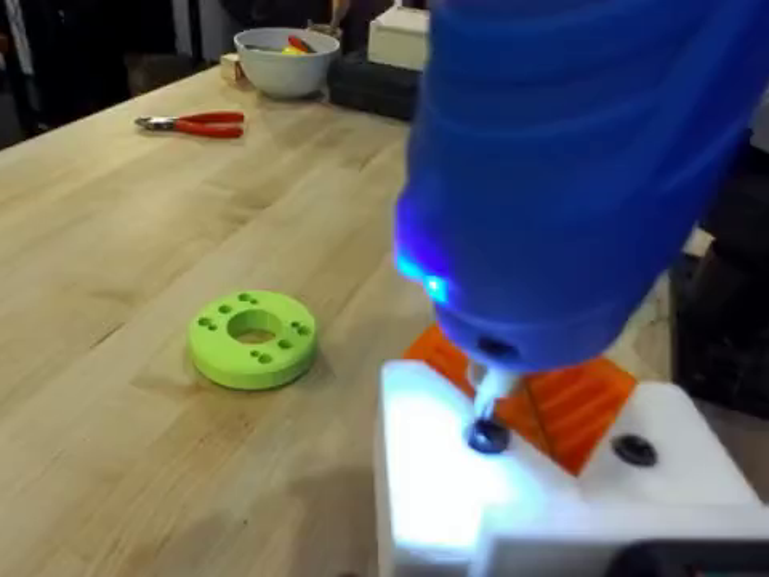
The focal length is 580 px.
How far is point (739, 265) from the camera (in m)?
0.419
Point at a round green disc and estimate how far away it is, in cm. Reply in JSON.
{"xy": [253, 327], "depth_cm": 41.9}
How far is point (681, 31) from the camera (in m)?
0.074
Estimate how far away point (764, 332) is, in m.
0.422
